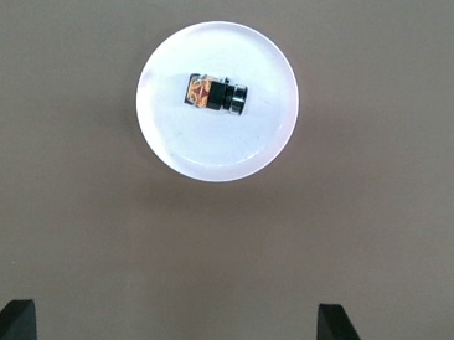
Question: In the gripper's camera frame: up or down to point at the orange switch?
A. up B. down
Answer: A

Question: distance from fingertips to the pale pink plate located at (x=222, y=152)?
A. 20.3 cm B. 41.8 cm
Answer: B

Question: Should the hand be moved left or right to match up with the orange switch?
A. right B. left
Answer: A

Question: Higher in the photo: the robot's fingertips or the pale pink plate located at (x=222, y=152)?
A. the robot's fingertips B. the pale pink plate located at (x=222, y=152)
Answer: B

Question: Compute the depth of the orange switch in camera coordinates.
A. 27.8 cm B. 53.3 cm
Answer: B

